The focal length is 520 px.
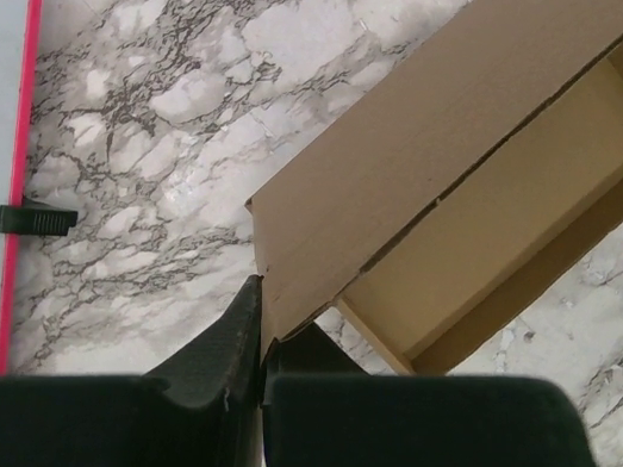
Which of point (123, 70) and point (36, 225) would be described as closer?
point (36, 225)

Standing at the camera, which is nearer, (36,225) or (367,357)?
(36,225)

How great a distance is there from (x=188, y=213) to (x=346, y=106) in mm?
101

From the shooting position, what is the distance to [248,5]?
261mm

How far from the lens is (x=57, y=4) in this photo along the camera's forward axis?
25.3cm

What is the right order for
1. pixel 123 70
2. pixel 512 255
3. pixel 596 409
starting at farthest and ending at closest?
pixel 596 409 > pixel 512 255 > pixel 123 70

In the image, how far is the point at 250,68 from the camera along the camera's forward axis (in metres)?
0.266

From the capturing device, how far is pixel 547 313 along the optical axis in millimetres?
299

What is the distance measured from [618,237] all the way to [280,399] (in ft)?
1.033

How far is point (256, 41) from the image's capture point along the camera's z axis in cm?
26.4

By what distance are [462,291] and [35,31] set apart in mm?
252

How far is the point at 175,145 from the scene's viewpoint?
0.268 m

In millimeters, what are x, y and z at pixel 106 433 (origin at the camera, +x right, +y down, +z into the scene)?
(-13, 12, 32)

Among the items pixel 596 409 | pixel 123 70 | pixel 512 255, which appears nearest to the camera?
pixel 123 70

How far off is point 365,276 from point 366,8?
0.142m

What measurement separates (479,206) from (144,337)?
7.76 inches

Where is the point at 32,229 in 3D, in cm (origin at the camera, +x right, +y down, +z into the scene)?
(-13.1, -0.2, 23.8)

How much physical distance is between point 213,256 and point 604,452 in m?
0.260

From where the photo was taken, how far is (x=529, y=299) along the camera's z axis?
0.275 m

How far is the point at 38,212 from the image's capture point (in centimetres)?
23.8

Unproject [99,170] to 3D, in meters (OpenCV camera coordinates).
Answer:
(-0.112, -0.033, 0.267)

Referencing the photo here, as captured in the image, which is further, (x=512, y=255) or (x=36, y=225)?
(x=512, y=255)

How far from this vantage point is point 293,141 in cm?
27.3
